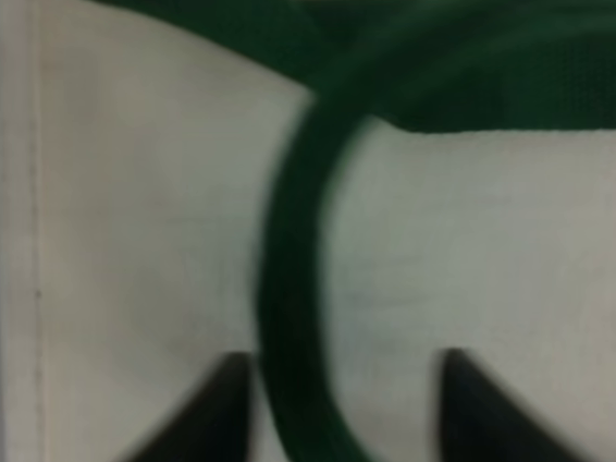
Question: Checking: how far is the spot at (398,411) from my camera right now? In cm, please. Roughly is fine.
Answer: It's roughly 25 centimeters from the lens.

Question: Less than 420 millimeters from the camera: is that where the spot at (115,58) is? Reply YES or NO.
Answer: YES

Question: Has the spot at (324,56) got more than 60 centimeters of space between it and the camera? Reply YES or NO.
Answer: NO

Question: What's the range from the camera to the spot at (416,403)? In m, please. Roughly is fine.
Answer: 0.25 meters from the camera.

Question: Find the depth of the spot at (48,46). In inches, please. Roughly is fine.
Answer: The camera is 9 inches from the spot at (48,46).

